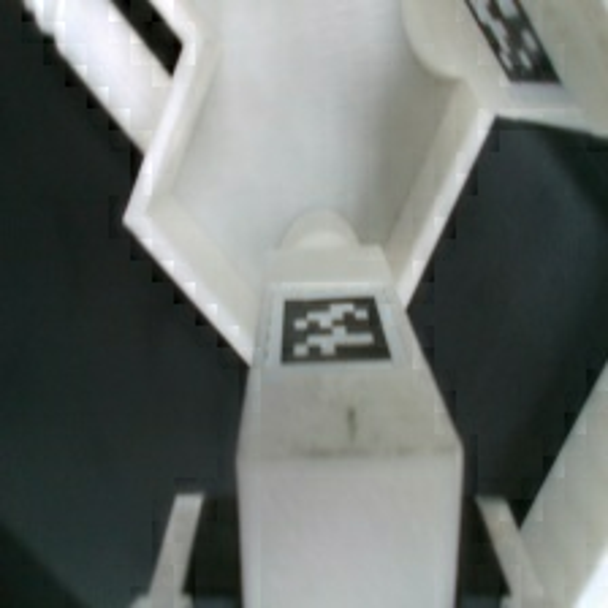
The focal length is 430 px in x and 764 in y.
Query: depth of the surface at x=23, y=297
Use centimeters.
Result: Close to 14.8 centimeters.
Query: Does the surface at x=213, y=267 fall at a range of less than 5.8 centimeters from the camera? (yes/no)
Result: No
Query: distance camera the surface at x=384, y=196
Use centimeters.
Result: That's 14.3 centimeters.
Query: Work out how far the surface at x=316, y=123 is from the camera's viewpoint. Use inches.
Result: Roughly 5.5 inches.
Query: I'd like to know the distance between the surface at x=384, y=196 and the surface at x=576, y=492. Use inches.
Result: Close to 3.3 inches.
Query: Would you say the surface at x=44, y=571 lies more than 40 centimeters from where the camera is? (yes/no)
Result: No
